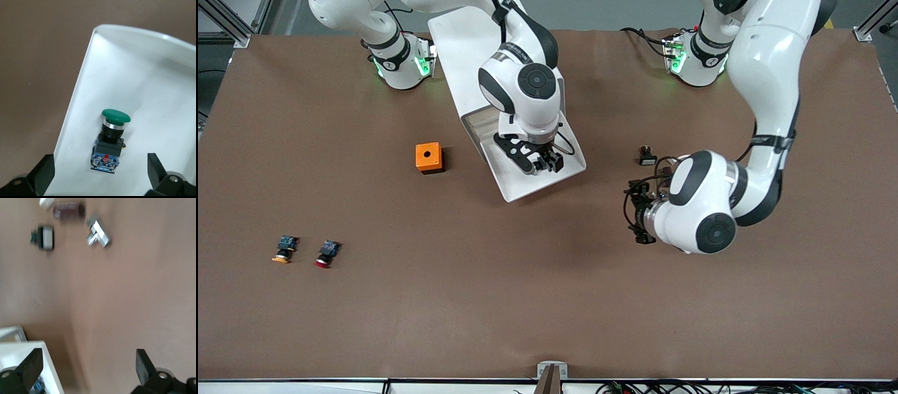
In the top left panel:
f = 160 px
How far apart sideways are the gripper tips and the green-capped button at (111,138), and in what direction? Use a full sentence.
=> The horizontal offset in the image from the tool tip to the green-capped button at (111,138) is 0.01 m right.
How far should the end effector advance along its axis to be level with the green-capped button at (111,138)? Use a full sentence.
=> The forward distance from the fingertips along the tool axis to the green-capped button at (111,138) is 0.04 m.
